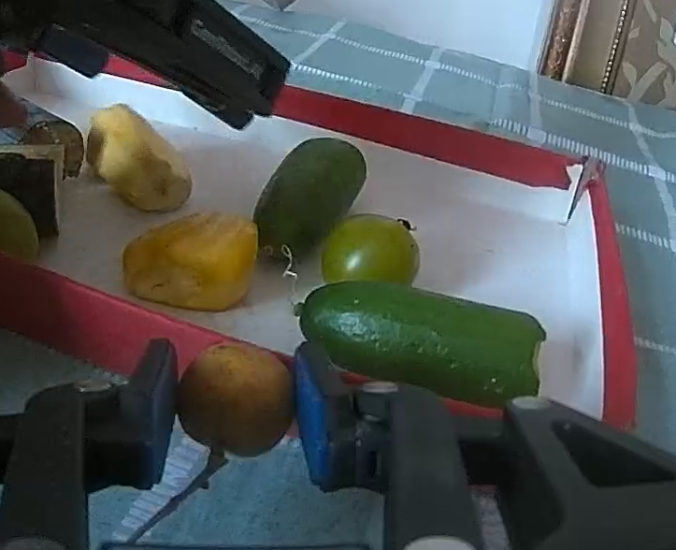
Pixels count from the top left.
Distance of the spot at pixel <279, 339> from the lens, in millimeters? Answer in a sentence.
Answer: The z-distance from the camera to the spot at pixel <279, 339> is 235 mm.
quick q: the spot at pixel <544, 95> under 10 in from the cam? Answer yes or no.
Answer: no
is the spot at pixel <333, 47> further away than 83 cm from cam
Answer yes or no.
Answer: no
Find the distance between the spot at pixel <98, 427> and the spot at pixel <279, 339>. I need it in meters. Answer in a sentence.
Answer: The distance from the spot at pixel <98, 427> to the spot at pixel <279, 339> is 0.145 m.
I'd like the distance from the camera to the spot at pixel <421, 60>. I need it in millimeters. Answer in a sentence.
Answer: The depth of the spot at pixel <421, 60> is 558 mm.
